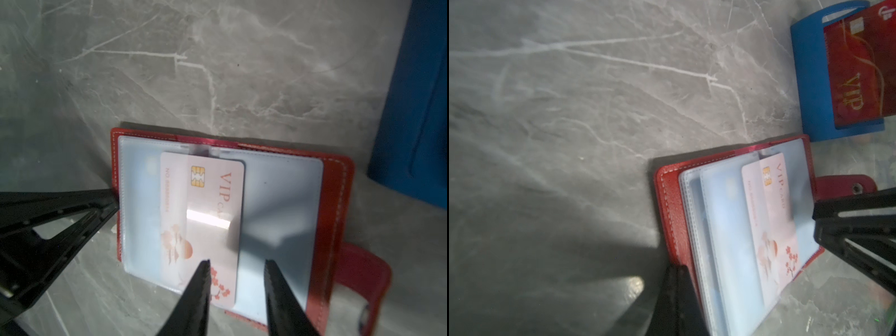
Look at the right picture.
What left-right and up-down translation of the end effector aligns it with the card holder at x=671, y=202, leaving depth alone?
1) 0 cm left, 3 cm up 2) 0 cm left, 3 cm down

1) 0 cm left, 3 cm up

